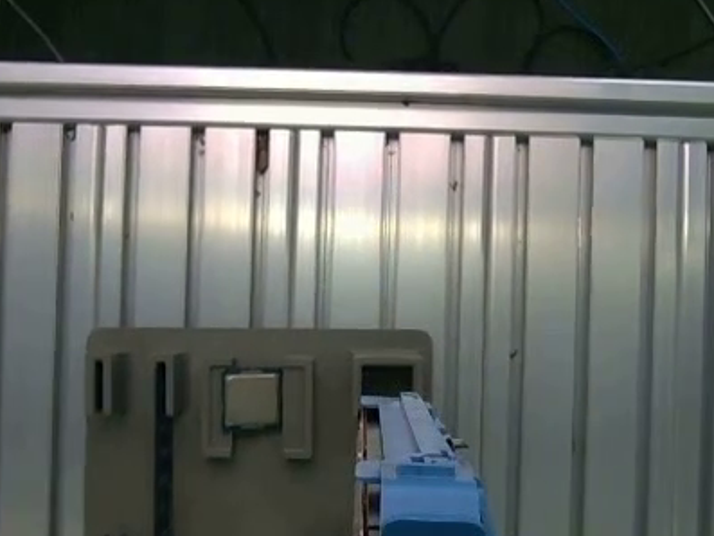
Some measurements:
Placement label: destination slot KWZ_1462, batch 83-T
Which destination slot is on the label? KWZ_1462
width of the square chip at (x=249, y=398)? From the image, the width of the square chip at (x=249, y=398) is estimated at 0.031 meters.
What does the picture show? A grey-brown fixture plate holding a small square part and a blue piece, on a grooved metal surface with cables in the dark behind it.
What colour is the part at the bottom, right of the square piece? Blue
